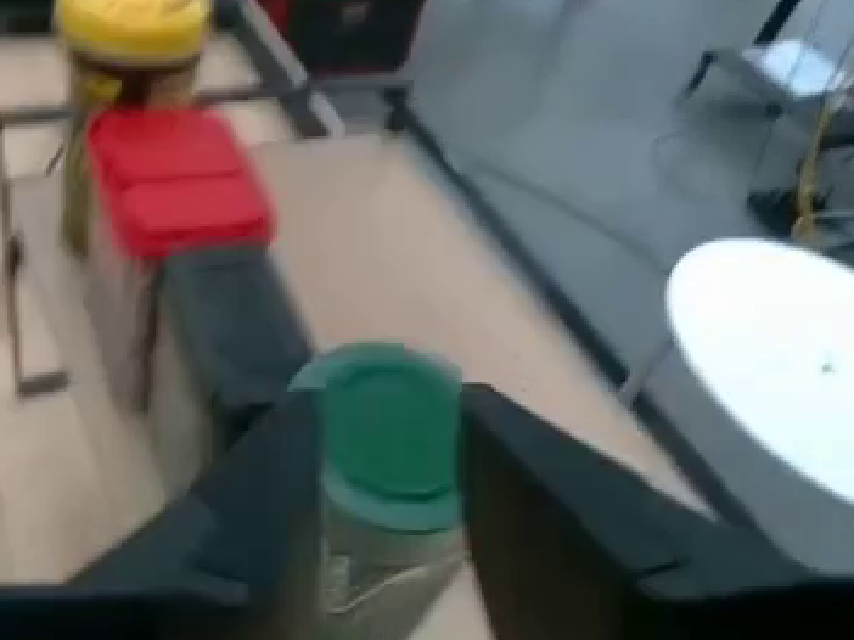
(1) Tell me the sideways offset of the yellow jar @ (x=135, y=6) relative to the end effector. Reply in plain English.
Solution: The lateral offset of the yellow jar @ (x=135, y=6) from the gripper fingertips is 0.070 meters to the left.
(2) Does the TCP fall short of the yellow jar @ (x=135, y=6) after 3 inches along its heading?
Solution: yes
